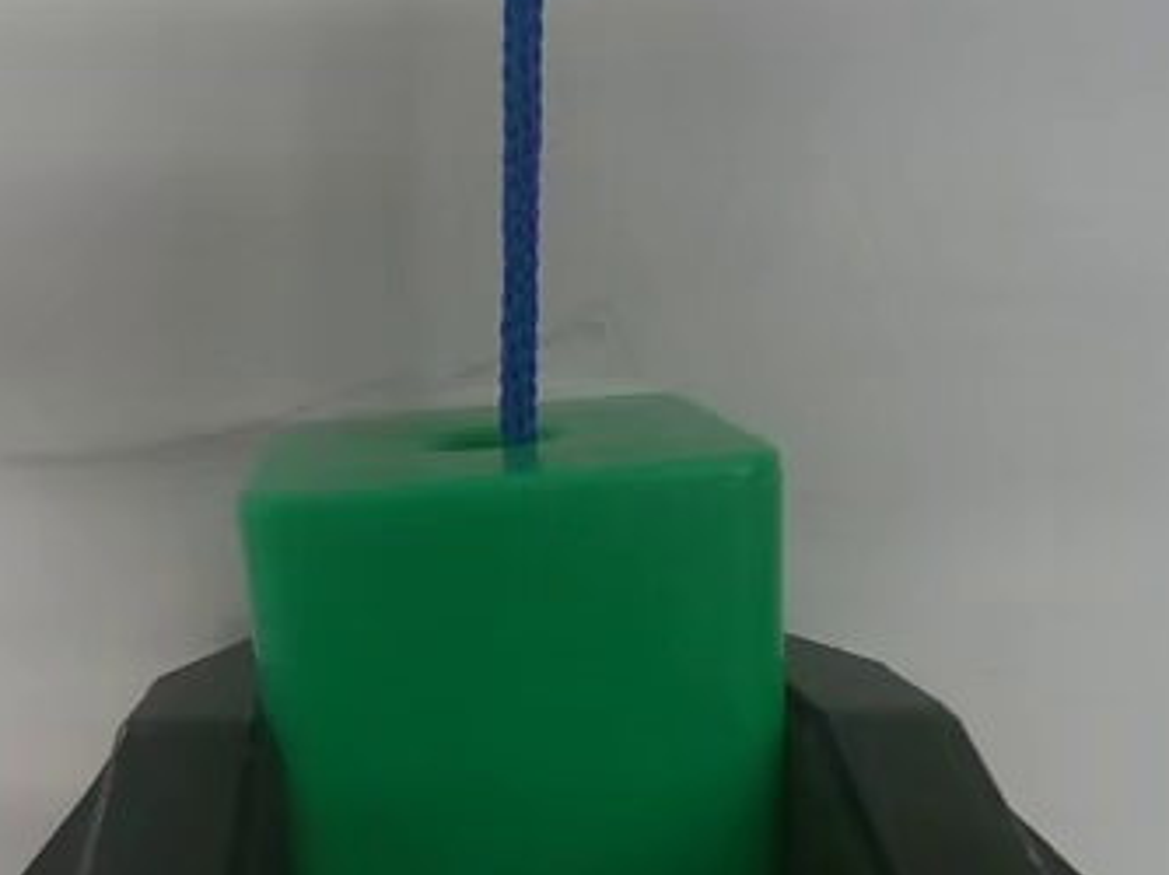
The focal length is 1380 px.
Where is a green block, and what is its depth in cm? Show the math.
Pixel: (516, 652)
Endpoints: (267, 707), (783, 666)
Span in pixels = sqrt((783 - 267)^2 + (707 - 666)^2) = 518 px
Real span: about 2.8 cm
Depth = focal length * real span / span in pixels = 1380 * 2.8 / 518 = 7.5 cm
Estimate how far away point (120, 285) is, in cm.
10.6
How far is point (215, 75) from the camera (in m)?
0.101
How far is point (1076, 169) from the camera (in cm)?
9.7
